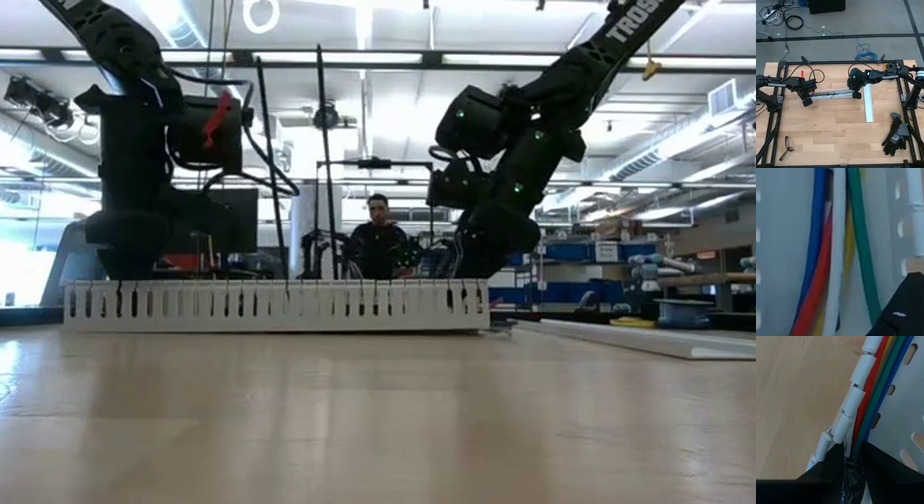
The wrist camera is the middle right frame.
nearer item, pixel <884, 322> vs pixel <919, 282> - pixel <884, 322>
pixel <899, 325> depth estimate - 2.8 in
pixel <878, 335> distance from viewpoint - 2.7 in
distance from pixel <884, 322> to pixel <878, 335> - 0.2 in
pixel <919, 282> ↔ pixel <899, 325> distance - 1.0 in
